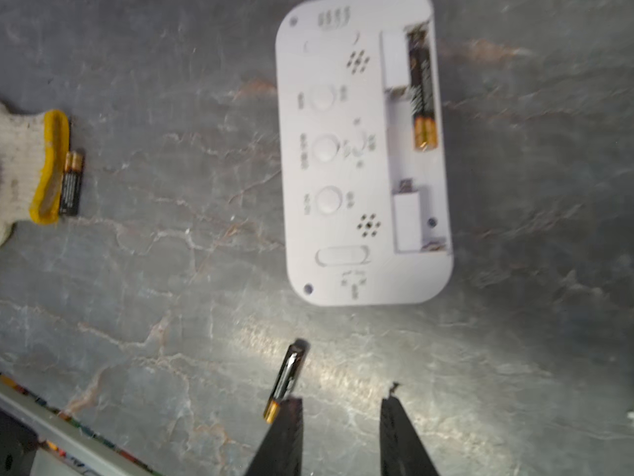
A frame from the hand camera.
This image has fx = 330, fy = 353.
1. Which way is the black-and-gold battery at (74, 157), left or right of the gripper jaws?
left
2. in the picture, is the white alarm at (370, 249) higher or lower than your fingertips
higher
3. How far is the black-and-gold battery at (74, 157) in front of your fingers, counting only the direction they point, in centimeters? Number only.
17
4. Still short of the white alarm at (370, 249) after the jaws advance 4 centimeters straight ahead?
yep
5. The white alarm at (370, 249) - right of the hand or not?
yep
